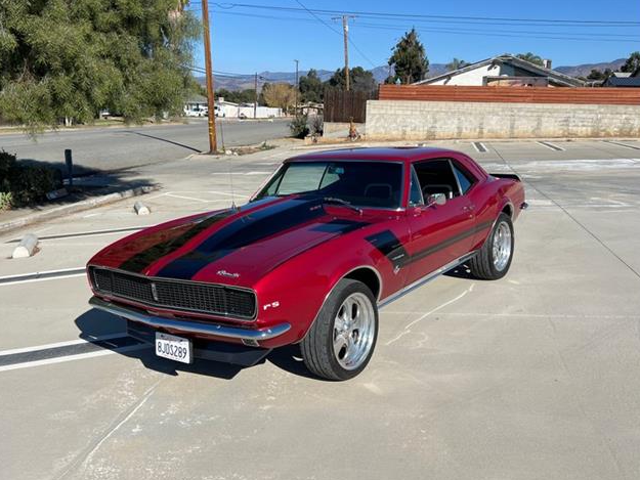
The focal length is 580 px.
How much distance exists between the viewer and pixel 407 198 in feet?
15.3

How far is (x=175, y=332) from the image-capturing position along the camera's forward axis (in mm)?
3659

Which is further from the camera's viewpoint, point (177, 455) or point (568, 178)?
point (568, 178)

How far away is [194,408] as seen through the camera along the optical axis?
12.1ft

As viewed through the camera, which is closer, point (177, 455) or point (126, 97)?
point (177, 455)

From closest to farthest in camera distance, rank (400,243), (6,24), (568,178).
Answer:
(400,243), (6,24), (568,178)

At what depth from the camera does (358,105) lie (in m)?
32.9

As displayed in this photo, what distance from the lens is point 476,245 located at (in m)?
5.67

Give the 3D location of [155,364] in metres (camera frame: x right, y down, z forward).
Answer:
(-1.23, 0.93, 4.34)

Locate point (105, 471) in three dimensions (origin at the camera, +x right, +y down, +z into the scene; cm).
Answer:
(-112, 121, 305)

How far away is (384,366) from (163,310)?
1.61 meters

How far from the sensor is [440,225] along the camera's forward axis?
16.1 feet

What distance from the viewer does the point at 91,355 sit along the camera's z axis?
4552 millimetres

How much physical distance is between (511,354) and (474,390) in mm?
692

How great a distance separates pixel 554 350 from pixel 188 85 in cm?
1049

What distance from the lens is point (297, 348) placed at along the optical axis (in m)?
4.50

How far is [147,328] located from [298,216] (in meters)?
1.38

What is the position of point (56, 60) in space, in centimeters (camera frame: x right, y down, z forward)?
(-410, -279, 907)

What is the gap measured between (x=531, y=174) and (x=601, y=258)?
912cm

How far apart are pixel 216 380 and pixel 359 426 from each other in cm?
118

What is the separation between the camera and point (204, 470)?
9.97 feet

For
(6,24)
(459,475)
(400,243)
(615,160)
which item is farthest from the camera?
(615,160)

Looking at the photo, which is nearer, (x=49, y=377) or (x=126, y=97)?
(x=49, y=377)
